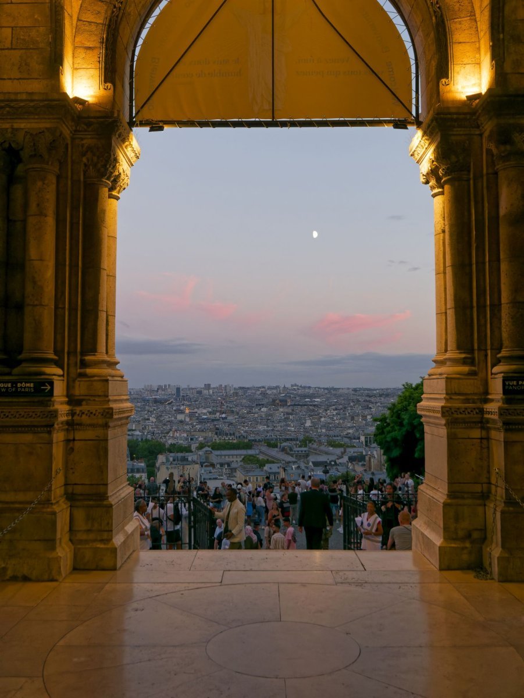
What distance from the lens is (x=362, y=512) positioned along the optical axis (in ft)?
38.0

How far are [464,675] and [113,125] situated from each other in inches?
297

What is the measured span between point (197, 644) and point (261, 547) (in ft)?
29.6

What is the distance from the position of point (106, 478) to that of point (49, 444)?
3.01 feet

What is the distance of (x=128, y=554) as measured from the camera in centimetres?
888

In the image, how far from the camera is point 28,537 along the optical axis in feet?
25.5

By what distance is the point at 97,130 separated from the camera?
28.5ft

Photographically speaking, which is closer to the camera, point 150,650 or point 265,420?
point 150,650

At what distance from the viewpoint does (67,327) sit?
8.53 meters

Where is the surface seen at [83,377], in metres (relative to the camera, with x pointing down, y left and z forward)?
(0.38, 2.38, 8.55)

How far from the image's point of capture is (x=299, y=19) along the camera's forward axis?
10172 mm

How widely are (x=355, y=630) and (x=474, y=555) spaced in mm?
2839

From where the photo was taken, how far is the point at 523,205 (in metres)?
8.12

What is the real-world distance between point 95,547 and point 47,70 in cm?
622

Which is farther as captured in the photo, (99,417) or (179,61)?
(179,61)

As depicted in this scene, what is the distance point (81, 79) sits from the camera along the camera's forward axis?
8.98 meters

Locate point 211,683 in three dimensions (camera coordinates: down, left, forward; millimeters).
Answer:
(2523, 378, 4852)

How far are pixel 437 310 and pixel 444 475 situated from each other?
2341mm

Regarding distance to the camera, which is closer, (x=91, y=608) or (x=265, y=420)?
(x=91, y=608)

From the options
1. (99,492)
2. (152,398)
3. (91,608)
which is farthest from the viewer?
(152,398)

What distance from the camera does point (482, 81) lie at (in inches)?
345

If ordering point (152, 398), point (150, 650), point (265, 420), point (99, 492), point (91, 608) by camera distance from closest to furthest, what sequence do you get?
point (150, 650), point (91, 608), point (99, 492), point (152, 398), point (265, 420)

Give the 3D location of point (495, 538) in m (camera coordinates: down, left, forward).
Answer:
(2.31, -2.85, 7.83)
